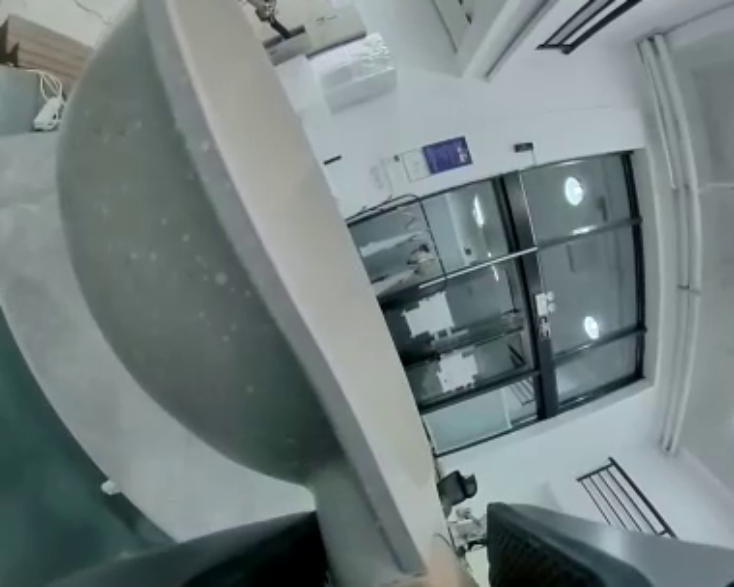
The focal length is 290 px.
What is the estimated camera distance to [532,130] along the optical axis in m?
2.488

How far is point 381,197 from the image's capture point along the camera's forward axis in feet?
8.923

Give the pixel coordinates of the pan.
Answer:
(190, 261)

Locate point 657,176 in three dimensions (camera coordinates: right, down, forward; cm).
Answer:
(312.2, -155.5, 235.1)

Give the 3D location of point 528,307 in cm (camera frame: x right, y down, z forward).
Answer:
(184.1, 10.4, 305.7)

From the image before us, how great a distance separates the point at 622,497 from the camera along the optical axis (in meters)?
2.463

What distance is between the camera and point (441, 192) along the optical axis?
9.412ft

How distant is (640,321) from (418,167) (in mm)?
3565

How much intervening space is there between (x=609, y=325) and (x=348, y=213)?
351.3 centimetres

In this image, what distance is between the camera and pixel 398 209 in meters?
2.865

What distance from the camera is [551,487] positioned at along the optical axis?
10.505ft

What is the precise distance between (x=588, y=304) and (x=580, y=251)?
0.684 meters

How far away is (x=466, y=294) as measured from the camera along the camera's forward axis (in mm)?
3129

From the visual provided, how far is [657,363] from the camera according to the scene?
9.043 feet

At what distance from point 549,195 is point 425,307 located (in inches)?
73.00
